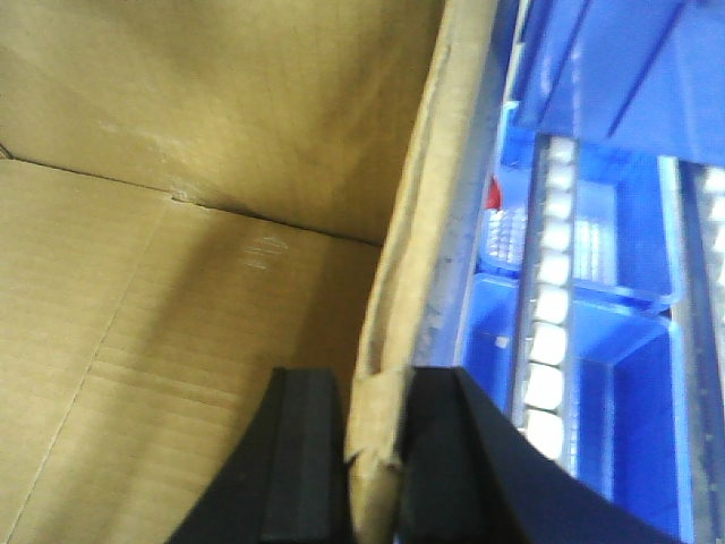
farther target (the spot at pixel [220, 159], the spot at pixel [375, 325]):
spot at pixel [220, 159]
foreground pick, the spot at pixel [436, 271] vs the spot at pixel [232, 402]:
spot at pixel [436, 271]
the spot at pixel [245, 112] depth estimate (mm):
272
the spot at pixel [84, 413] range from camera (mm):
284
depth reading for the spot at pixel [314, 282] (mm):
329
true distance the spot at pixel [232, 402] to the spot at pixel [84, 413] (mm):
74
